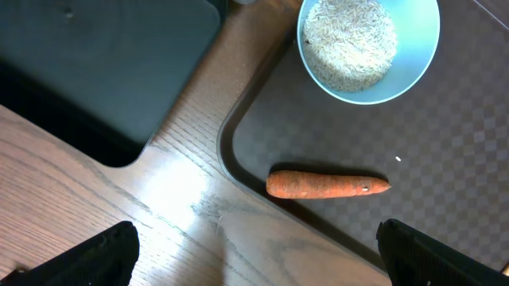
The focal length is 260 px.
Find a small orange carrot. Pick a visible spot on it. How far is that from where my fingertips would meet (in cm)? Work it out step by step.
Where the fingertips would meet: at (253, 234), depth ≈ 9.5 cm
Small orange carrot: at (290, 183), depth ≈ 25.2 cm
Forward = object depth - fingertip depth = 25.2 - 9.5 = 15.7 cm
Right of the fingertips ≈ 3.4 cm
Down from the fingertips ≈ 0.6 cm
Total distance = sqrt(forward^2 + right^2 + down^2) = sqrt(15.7^2 + 3.4^2 + 0.6^2) = 16.1 cm
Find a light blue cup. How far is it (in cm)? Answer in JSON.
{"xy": [414, 13], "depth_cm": 22.6}
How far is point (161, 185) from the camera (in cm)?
27.7
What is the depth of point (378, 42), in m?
0.247
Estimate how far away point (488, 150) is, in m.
0.283
